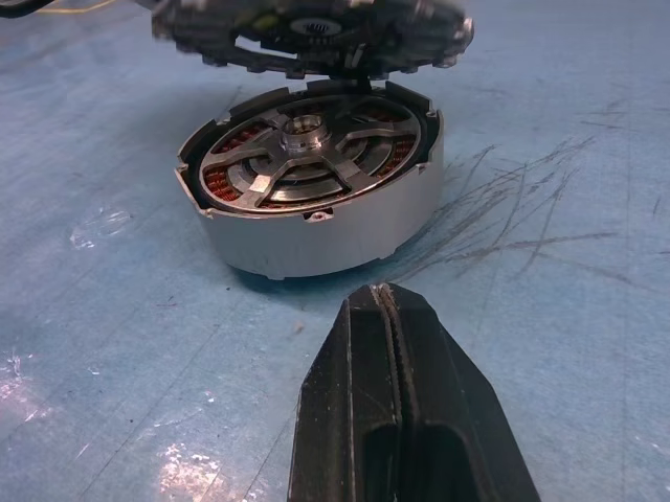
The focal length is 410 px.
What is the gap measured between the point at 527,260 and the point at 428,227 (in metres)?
0.036

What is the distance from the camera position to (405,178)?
0.394ft

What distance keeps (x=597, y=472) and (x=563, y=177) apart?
0.367ft

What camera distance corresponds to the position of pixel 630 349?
4.22 inches

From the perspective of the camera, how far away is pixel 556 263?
0.433 ft

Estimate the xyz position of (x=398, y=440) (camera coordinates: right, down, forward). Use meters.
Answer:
(0.010, 0.028, 0.062)

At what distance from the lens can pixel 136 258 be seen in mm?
167

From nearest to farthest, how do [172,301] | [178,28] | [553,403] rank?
[553,403]
[178,28]
[172,301]

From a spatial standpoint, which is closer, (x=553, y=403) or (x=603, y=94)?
(x=553, y=403)

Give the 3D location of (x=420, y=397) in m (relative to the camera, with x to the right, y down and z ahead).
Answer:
(0.014, 0.022, 0.062)

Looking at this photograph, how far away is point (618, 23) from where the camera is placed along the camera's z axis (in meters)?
0.271

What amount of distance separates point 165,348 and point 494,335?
3.93 inches

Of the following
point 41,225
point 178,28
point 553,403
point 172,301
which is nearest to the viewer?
point 553,403

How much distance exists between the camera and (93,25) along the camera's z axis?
0.511 meters

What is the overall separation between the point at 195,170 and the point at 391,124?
0.236ft

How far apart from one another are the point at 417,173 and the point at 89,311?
124mm

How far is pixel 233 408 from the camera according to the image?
0.113 meters

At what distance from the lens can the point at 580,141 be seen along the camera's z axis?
17.8 centimetres

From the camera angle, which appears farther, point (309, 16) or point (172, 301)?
point (172, 301)

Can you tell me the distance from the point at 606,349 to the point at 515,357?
0.023m

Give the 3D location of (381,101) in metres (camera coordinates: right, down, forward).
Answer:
(0.020, -0.056, 0.155)

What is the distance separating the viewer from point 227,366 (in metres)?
0.123
